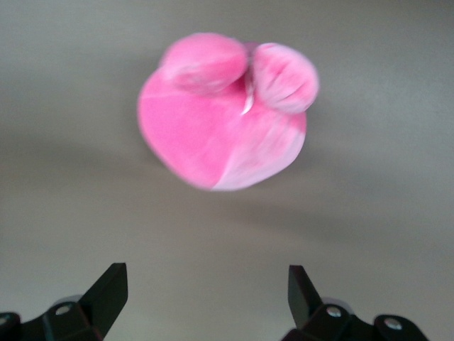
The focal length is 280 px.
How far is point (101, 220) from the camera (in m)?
0.417
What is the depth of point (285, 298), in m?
0.471
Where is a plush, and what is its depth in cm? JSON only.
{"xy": [224, 102], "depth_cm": 21.9}
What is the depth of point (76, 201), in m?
0.407
